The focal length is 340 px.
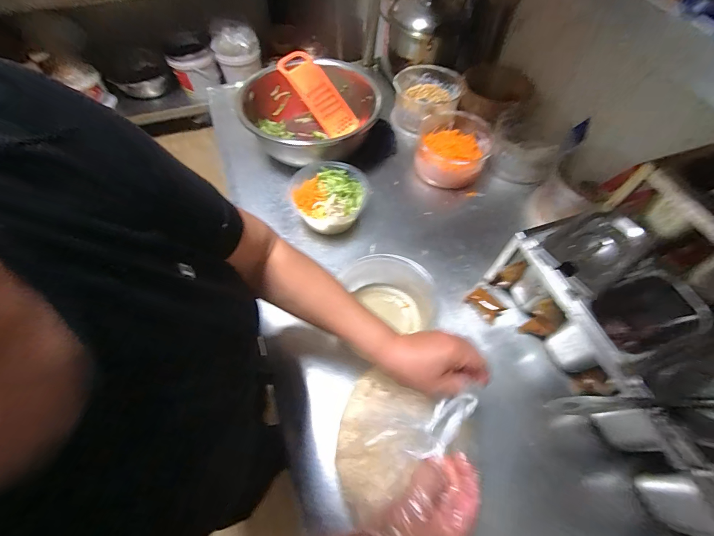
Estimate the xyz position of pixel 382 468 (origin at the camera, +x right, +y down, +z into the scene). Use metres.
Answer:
(0.034, 0.267, 0.447)

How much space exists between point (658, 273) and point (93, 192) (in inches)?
36.17

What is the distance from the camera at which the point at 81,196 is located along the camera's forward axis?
551 millimetres

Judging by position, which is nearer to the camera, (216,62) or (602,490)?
(602,490)

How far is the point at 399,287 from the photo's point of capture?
0.644 m

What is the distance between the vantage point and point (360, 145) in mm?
868

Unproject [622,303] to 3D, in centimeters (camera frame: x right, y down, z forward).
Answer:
(46.2, 6.2, 58.4)

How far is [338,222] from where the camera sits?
2.203 ft

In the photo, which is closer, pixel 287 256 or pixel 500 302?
pixel 287 256

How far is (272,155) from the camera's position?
0.794m

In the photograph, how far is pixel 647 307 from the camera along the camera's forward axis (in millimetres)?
559

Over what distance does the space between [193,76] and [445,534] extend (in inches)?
87.12

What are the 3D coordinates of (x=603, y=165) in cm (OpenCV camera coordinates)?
(53.0, -22.1, 72.1)

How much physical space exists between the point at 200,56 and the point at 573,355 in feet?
6.979

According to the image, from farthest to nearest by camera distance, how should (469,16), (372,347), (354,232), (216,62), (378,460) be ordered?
(216,62) > (469,16) > (354,232) > (378,460) > (372,347)

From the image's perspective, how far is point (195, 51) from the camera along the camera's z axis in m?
1.775

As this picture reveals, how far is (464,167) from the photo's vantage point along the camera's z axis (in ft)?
2.392

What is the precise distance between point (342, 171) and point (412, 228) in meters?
0.196

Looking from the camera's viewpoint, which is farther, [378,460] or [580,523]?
[580,523]

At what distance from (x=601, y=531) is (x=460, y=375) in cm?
38.0

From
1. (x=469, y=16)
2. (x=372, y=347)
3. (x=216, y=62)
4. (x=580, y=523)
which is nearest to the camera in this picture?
(x=372, y=347)

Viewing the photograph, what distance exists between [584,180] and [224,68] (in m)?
1.864

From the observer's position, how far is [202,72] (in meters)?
1.821
